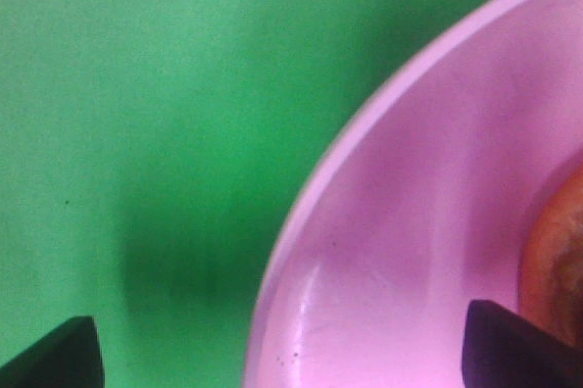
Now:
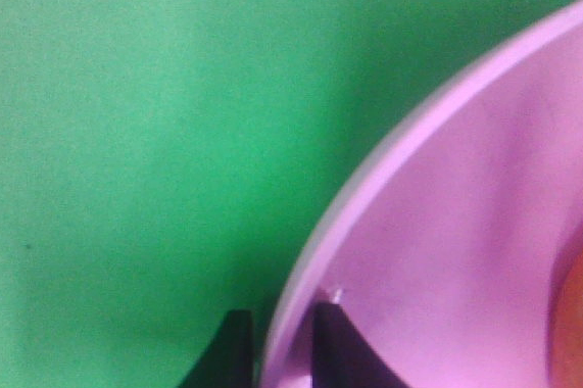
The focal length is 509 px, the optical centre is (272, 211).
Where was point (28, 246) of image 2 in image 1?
[87, 204]
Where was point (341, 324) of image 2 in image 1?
on the gripper
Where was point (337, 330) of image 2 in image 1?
on the gripper
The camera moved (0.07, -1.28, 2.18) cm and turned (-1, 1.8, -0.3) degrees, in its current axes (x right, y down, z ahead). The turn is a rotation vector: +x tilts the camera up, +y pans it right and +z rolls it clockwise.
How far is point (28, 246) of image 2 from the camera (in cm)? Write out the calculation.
In image 1: (87, 204)
Lens distortion: small
Without the rotation = (87, 204) rotated by (1, -1.8, 0.3) degrees = (69, 194)
Disparity in y = 194 - 246 = -52 px
Pixels from centre = 194 - 211 = -17 px
Depth = (focal length * move down - pixels from centre * move ahead) / disparity = (509 * (-1.28) - (-17) * 2.18) / (-52) = (-651.52 - (-37.06)) / (-52) = -614.46 / (-52) = 11.8 cm
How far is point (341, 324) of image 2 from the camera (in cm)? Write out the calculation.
In image 1: it moves with the camera, so can't triangulate
Depth ≈ 10.8 cm
